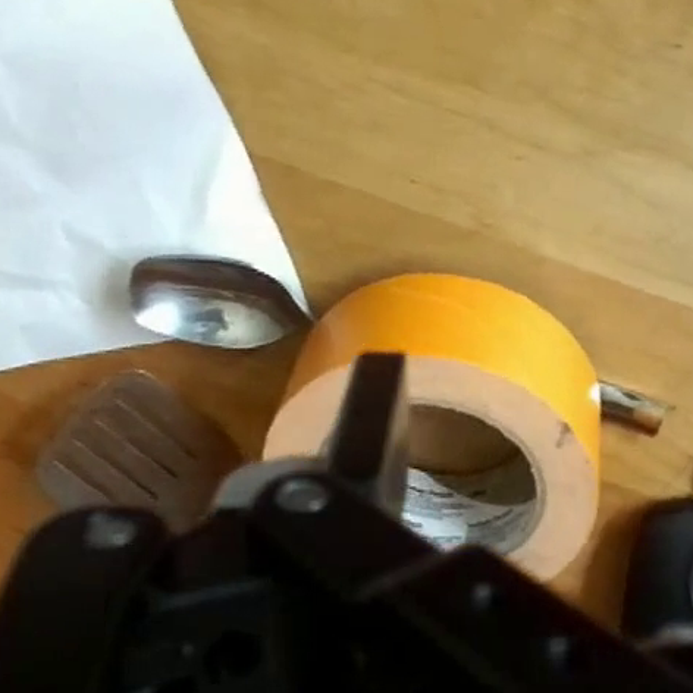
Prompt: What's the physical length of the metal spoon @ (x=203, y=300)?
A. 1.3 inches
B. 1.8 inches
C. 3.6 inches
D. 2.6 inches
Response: D. 2.6 inches

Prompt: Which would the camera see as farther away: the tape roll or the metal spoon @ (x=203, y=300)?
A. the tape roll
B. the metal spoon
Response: B. the metal spoon

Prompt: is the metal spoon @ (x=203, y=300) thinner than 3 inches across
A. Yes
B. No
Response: A. Yes

